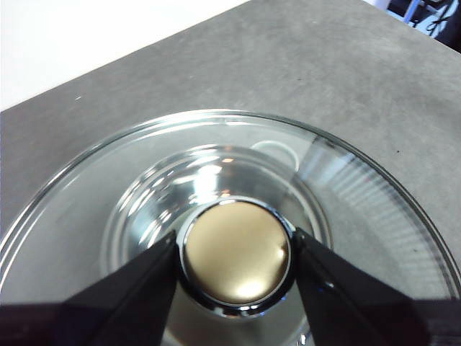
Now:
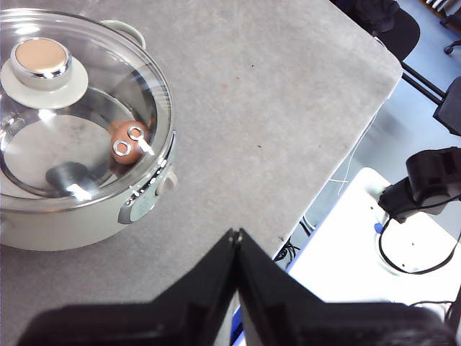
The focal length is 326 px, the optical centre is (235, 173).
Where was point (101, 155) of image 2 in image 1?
hidden
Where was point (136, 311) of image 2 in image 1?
on the gripper
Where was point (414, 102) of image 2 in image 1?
out of view
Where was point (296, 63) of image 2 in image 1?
[448, 143]
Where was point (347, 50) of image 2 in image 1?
out of view
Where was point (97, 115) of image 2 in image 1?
hidden
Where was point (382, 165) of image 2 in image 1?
out of view
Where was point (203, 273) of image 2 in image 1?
on the gripper
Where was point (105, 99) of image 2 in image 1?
hidden
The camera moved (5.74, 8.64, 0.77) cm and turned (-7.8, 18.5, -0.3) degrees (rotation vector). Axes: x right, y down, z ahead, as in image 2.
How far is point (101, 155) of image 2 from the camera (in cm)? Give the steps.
In image 1: hidden, so can't triangulate
Estimated depth ≈ 44.3 cm
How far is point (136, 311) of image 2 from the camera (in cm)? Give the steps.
In image 1: it moves with the camera, so can't triangulate
Estimated depth ≈ 5.6 cm
